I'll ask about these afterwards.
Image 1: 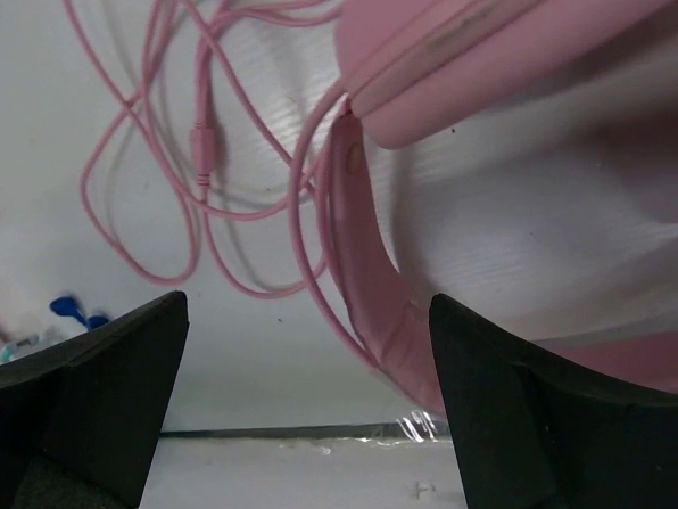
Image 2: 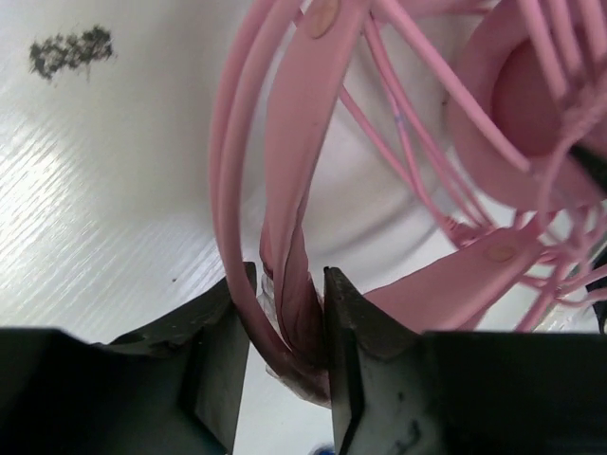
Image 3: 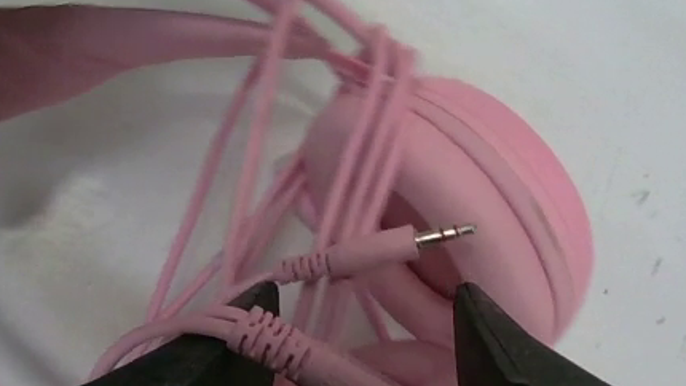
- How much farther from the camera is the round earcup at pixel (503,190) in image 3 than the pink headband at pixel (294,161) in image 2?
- 2.9in
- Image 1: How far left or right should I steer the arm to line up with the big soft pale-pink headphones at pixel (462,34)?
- 1.4in right
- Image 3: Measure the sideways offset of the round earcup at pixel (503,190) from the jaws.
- 1.4in right
